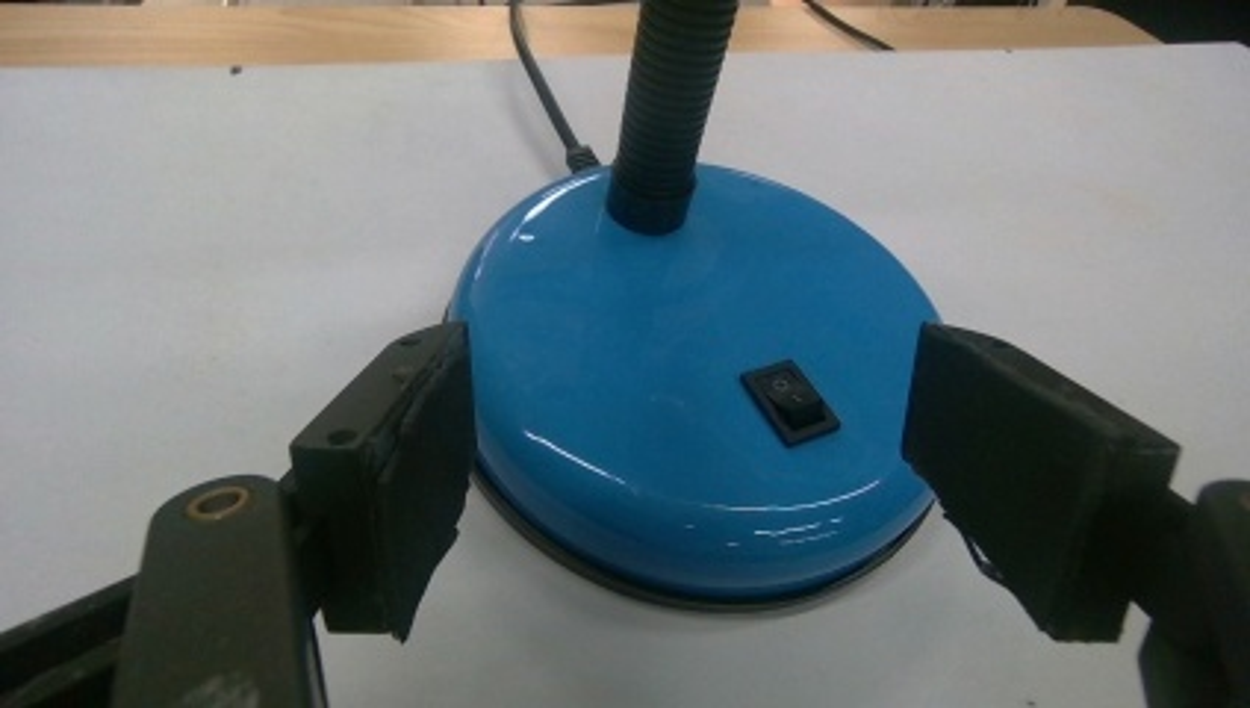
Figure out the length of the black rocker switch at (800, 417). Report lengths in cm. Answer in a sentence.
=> It comes to about 2.0 cm.
